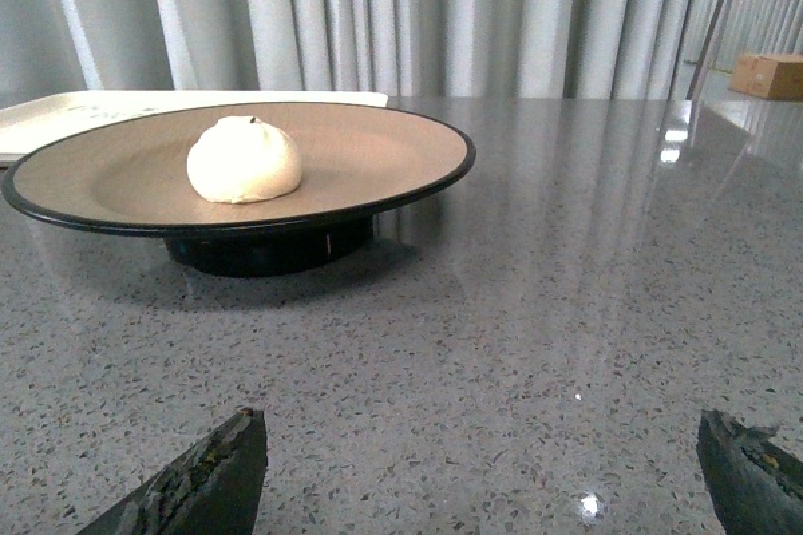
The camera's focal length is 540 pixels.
What forward distance along the tool axis separates the fingertips from the plate at pixel (113, 178) in millimeters? No need to be exact.
Answer: 205 millimeters.
left or right of the gripper, the plate at pixel (113, 178)?
Answer: Left.
